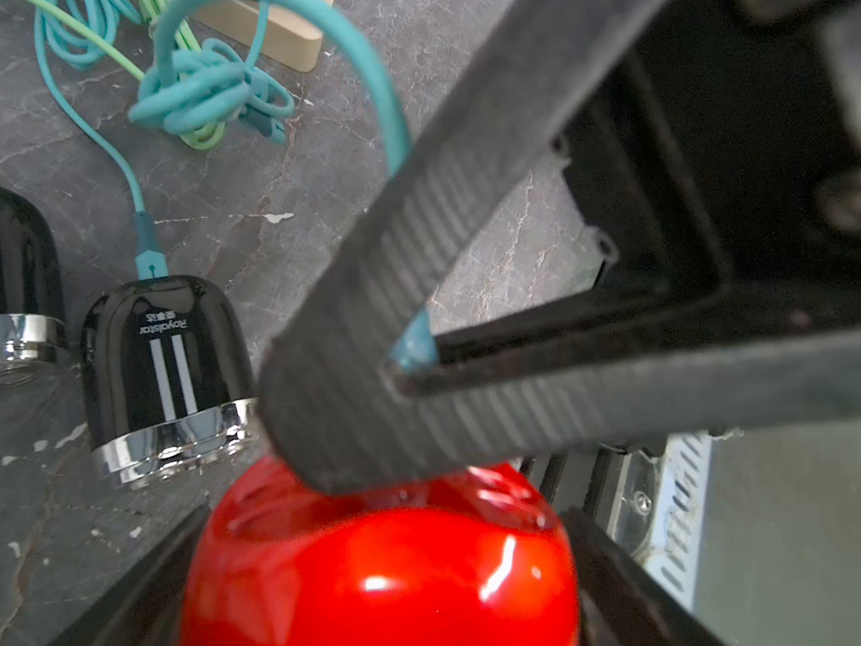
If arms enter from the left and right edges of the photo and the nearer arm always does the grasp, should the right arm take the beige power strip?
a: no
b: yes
a

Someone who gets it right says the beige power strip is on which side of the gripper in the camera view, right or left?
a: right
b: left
b

